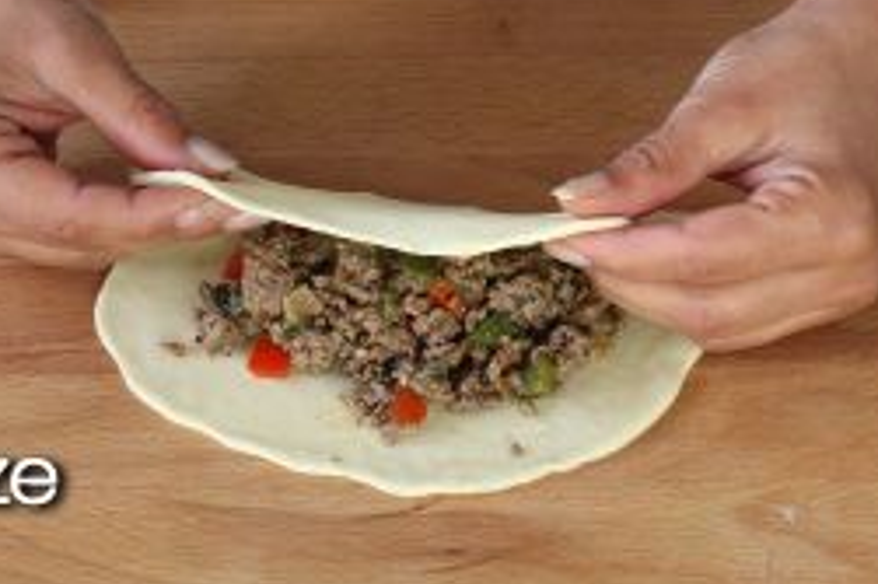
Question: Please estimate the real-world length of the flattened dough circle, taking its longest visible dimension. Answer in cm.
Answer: 20 centimeters

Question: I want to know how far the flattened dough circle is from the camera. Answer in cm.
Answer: 143 centimeters

